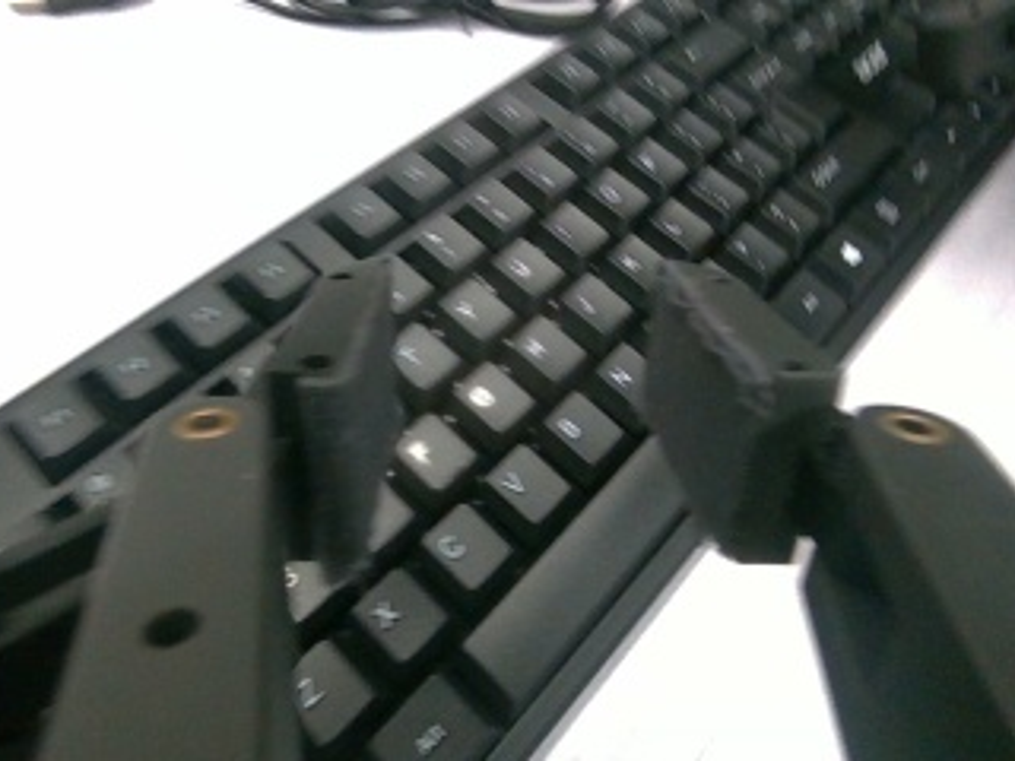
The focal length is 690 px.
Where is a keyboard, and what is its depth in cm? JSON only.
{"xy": [724, 134], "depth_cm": 20.7}
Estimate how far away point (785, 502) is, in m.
0.08
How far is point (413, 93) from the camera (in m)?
0.23
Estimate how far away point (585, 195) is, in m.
0.19
